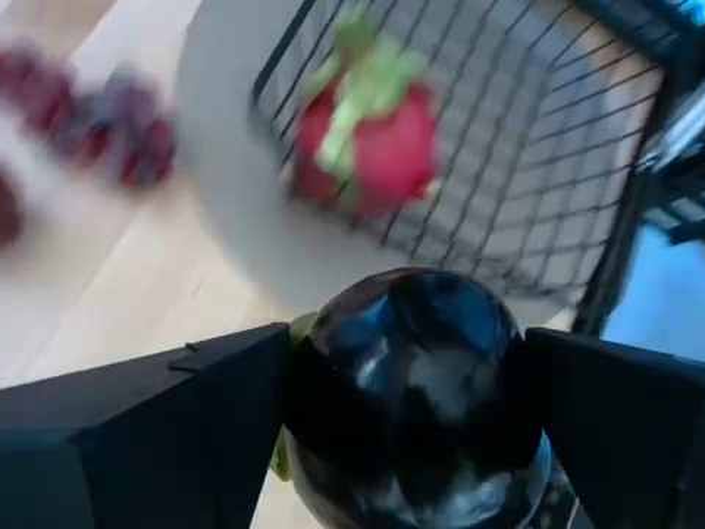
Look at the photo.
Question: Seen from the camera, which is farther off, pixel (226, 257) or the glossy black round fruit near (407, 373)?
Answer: Pixel (226, 257).

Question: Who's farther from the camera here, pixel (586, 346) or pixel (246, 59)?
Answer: Pixel (246, 59).

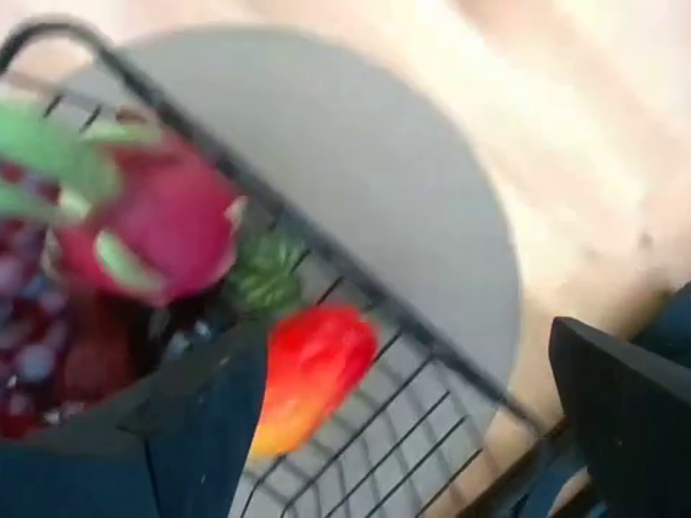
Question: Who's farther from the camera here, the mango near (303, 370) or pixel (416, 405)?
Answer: Pixel (416, 405).

